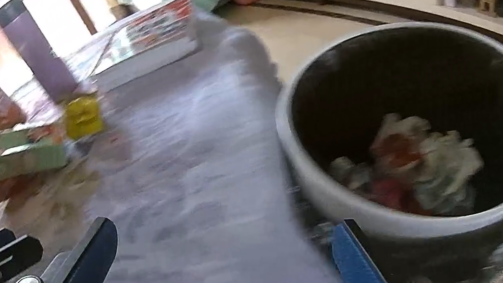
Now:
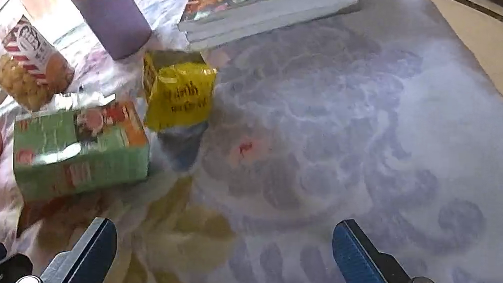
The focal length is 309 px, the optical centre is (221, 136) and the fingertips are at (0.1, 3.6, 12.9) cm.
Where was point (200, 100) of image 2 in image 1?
[92, 118]
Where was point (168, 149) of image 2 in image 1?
[78, 148]
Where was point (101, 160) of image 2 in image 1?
[39, 152]
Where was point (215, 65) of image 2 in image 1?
[108, 100]
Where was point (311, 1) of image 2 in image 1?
[167, 52]
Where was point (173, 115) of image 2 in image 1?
[78, 127]
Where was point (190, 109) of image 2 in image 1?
[88, 124]
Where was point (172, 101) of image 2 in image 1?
[76, 120]
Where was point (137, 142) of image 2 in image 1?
[57, 142]
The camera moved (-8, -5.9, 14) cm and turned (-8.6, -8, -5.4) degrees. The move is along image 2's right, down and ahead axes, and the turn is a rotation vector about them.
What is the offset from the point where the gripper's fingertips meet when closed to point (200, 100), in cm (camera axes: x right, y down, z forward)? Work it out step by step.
Same point in image 1: (92, 118)
Lens distortion: too large to triangulate
Depth ≈ 19.4 cm
Right of the camera = (x − centre x) × depth / focal length = (200 − 221) × 19.4 / 309 = -1.3 cm
Down from the camera = (y − centre y) × depth / focal length = (100 − 136) × 19.4 / 309 = -2.3 cm
From the fingertips = (right, down, depth) − fingertips = (-1.3, -2.3, 19.4) − (0.1, 3.6, 12.9) = (-1.4, -5.9, 6.5) cm
Is that point where the fingertips would close? no
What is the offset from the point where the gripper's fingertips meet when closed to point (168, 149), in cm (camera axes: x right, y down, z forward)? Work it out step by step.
Same point in image 1: (78, 148)
Lens distortion: significant, but it mostly cancels in the depth
Corrected for the turn = (78, 148) rotated by (8.6, 8, 5.4) degrees = (128, 91)
Disparity in y = 91 − 149 = -58 px
Pixels from centre = 91 − 136 = -45 px
Depth = (focal length × move down − pixels from centre × move ahead) / disparity = (309 × (-5.9) − (-45) × 14) / (-58) = (-1823.1 − (-630)) / (-58) = -1193.1 / (-58) = 20.6 cm
Right of the camera = (x − centre x) × depth / focal length = (168 − 221) × 20.6 / 309 = -3.5 cm
Down from the camera = (y − centre y) × depth / focal length = (149 − 136) × 20.6 / 309 = 0.9 cm
From the fingertips = (right, down, depth) − fingertips = (-3.5, 0.9, 20.6) − (0.1, 3.6, 12.9) = (-3.6, -2.7, 7.7) cm
Is that point where the fingertips would close? no
